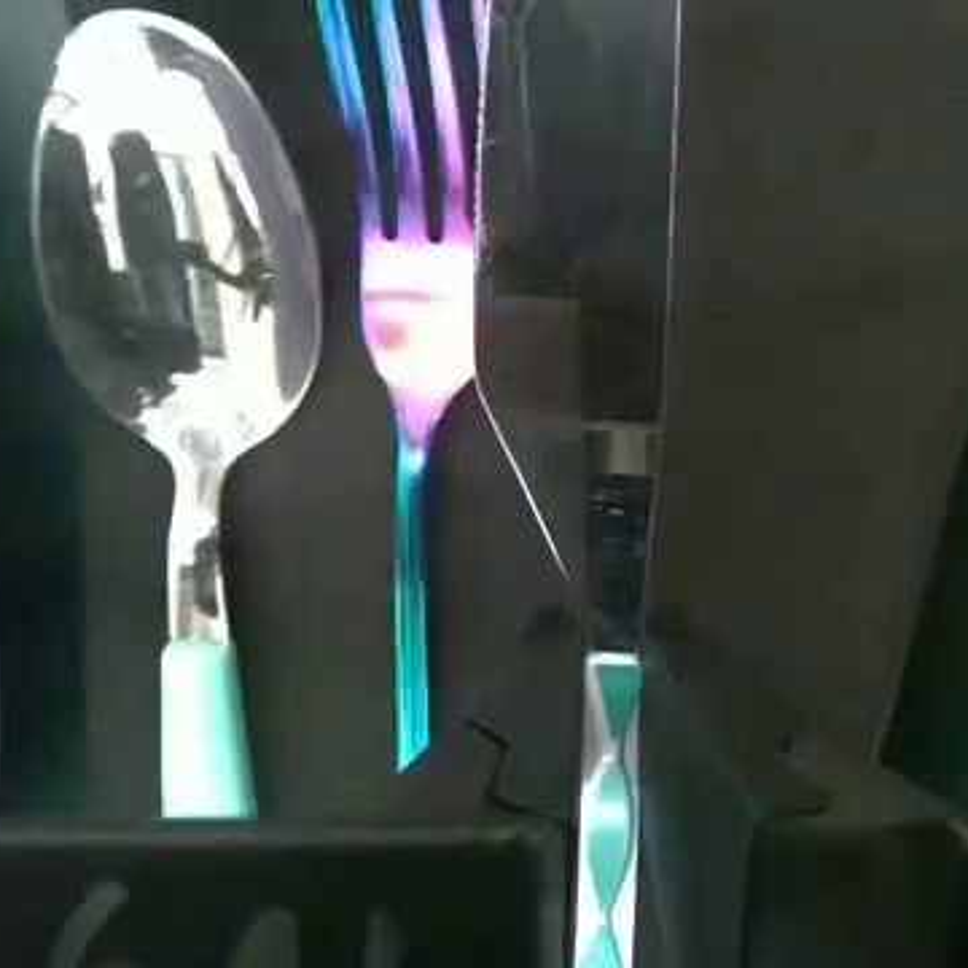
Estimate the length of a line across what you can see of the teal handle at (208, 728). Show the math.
Physical size: about 1.3 cm
Opposite edges: (162, 728), (246, 728)
Apparent size = 246 - 162 = 84 px
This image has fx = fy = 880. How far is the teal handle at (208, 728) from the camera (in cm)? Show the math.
Distance = focal length * physical size / apparent size = 880 * 1.3 / 84 = 13.6 cm
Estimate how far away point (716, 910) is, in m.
0.067
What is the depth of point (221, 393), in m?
0.124
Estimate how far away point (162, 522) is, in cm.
13.5
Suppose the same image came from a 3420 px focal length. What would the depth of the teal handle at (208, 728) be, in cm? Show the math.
Distance = focal length * physical size / apparent size = 3420 * 1.3 / 84 = 52.9 cm
